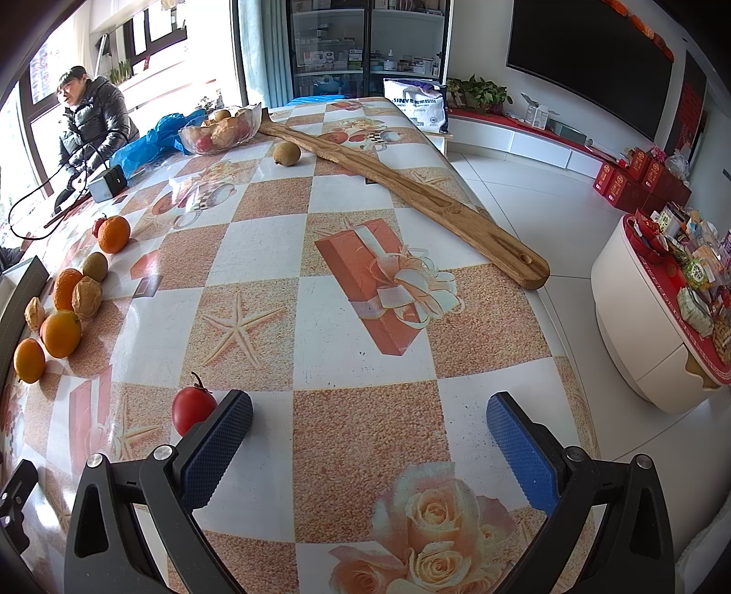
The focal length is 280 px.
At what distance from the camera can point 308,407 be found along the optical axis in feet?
0.367

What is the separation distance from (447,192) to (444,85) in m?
1.570

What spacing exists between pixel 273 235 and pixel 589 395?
3.055 ft

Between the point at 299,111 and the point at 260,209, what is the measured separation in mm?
345

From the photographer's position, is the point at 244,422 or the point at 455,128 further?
the point at 455,128

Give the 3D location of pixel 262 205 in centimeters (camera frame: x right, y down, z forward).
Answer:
(-8.5, -8.6, 20.3)

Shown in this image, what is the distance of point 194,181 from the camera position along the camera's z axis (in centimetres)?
24.5

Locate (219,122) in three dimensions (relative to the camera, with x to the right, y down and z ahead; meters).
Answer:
(-0.192, -0.243, 0.263)

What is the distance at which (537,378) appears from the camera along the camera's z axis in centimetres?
11.4

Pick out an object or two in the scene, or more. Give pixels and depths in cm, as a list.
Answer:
- round brown fruit (287, 152): 23.4 cm
- long wooden board (402, 188): 19.7 cm
- red tomato (193, 409): 9.2 cm

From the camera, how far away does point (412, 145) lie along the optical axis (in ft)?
0.888

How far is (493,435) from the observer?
0.099m

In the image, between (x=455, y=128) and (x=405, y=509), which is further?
(x=455, y=128)

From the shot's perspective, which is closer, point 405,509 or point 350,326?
point 405,509

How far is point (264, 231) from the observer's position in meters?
0.181

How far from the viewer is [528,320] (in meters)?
0.133

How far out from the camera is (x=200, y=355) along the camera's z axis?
0.407ft

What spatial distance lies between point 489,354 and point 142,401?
177 millimetres
